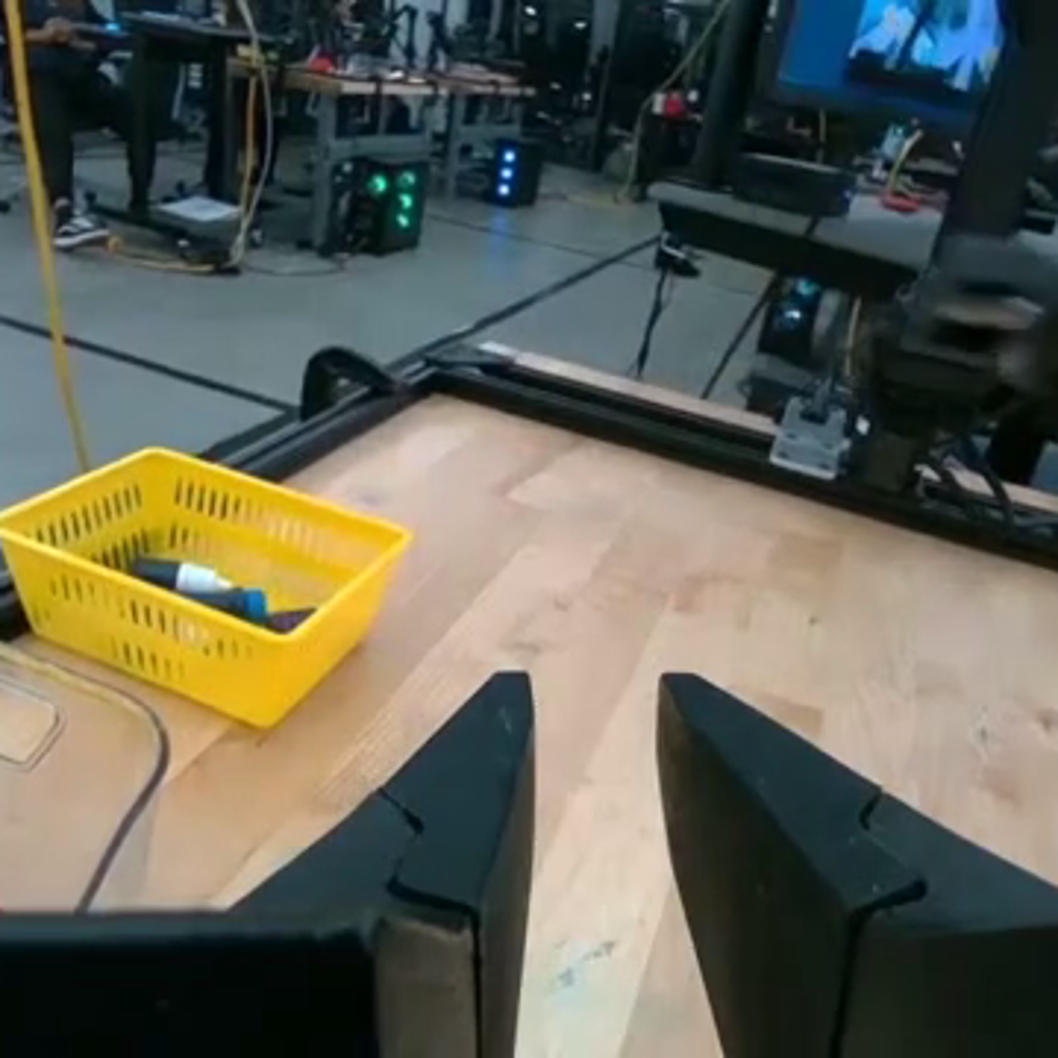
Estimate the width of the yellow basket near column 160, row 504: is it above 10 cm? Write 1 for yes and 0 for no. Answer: 1
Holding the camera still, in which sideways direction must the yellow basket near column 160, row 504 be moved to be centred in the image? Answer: right
